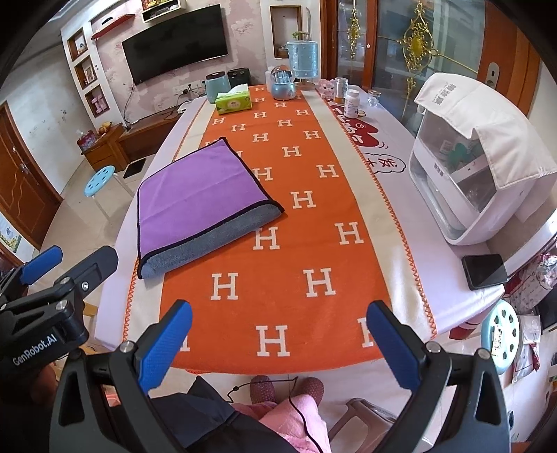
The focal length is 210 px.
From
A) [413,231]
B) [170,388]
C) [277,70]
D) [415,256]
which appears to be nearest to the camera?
[415,256]

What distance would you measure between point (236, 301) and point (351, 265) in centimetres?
19.4

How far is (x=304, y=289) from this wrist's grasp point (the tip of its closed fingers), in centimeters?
19.7

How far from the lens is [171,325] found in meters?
0.089

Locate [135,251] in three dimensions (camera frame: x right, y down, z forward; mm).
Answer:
(-306, 24, 380)

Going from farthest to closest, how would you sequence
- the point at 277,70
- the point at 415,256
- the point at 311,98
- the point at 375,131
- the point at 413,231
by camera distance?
the point at 311,98, the point at 277,70, the point at 375,131, the point at 413,231, the point at 415,256

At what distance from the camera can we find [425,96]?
27.2 centimetres

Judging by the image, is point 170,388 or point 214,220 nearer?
point 214,220

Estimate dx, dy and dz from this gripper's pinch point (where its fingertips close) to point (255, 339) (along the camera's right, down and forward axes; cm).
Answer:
(-3.5, 10.7, 15.1)

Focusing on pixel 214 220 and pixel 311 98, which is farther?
pixel 311 98

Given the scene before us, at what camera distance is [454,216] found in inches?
12.83

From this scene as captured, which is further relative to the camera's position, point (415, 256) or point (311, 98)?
point (311, 98)

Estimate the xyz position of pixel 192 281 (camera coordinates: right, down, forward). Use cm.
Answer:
(-14.8, 7.1, 33.6)

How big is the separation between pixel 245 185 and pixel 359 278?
0.982 feet

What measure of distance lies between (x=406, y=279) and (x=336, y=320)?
14.1 cm

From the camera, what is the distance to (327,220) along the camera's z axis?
0.388m

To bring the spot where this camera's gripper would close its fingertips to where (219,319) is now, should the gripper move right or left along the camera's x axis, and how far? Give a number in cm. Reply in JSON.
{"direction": "left", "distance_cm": 9.3}

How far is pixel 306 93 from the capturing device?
0.789 m

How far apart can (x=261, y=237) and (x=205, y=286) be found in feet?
0.426

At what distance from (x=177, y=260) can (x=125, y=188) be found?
1547 mm

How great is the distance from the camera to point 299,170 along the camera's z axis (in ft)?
1.551

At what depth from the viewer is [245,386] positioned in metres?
0.835

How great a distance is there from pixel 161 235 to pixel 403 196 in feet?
1.742

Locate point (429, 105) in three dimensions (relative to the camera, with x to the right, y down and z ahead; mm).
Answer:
(284, -255, 268)

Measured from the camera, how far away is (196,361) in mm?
262

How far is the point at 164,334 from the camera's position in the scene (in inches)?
3.20

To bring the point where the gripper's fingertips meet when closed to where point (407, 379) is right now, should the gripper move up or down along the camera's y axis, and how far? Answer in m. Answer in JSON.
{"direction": "down", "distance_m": 0.022}
